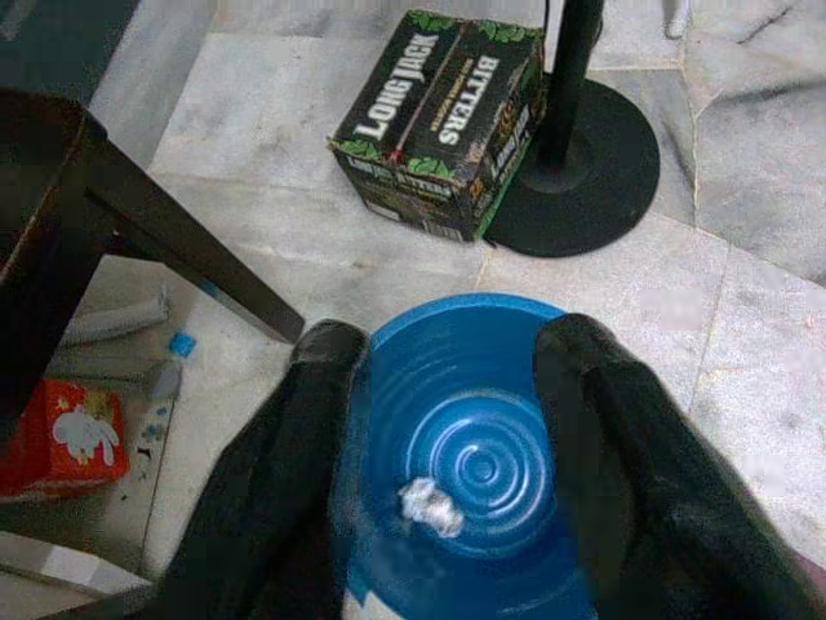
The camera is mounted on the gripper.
How wide is the small crumpled white wad where the fingers would close on it? A rough figure will do. Tell me briefly. The small crumpled white wad is roughly 0.04 metres across.
Camera-to-small crumpled white wad range? A rough figure will do. Answer in a sentence. In this image, the depth of the small crumpled white wad is roughly 0.57 metres.
How much does the small crumpled white wad measure along its longest side? A rough figure will do. Answer in a sentence. The real-world length of the small crumpled white wad comes to approximately 0.08 metres.
If you stretched a string from the small crumpled white wad straight to the dark stool leg, how long would it be? A rough figure will do. Answer in a sentence. As the crow flies, the small crumpled white wad to the dark stool leg is 0.38 metres.
